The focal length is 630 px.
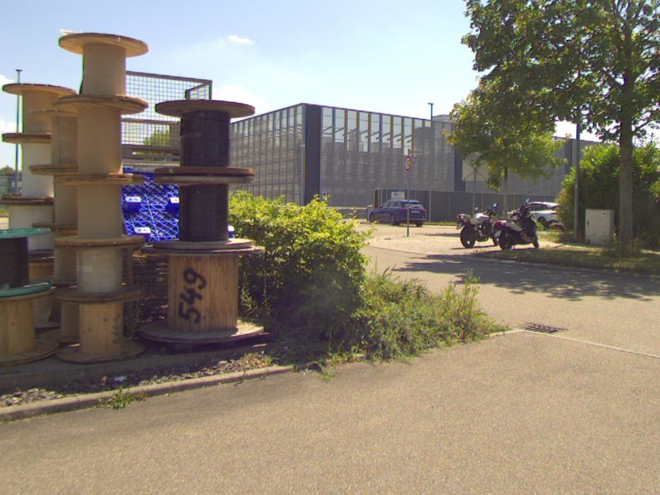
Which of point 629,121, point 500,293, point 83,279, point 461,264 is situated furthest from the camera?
point 629,121

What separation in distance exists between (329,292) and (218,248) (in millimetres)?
1200

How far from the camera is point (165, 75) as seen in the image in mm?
7446

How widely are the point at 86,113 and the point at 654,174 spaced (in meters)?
19.0

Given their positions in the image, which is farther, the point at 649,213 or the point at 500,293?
the point at 649,213

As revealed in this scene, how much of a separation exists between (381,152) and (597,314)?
4686 centimetres

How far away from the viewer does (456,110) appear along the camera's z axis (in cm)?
2765

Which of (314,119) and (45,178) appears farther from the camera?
(314,119)

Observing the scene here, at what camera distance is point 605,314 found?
8512 millimetres

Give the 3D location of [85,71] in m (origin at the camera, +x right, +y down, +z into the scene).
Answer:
(-2.25, -1.55, 5.64)

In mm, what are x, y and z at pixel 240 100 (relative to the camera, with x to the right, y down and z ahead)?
(-858, -1355, 5947)

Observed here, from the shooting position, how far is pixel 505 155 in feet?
83.5

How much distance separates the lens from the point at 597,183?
2033 centimetres

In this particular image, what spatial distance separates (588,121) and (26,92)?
14.6m

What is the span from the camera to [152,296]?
714cm

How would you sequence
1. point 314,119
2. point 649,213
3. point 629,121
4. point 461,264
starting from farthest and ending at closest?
1. point 314,119
2. point 649,213
3. point 629,121
4. point 461,264

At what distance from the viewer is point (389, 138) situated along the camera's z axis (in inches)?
2166

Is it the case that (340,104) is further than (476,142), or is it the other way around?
(340,104)

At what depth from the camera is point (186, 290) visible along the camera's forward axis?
6040 millimetres

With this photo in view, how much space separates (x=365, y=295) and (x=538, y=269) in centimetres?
805

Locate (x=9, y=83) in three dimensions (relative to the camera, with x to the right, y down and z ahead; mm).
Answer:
(-3527, -1728, 6753)

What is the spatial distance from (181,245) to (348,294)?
1.76 metres

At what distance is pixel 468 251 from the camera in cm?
1694
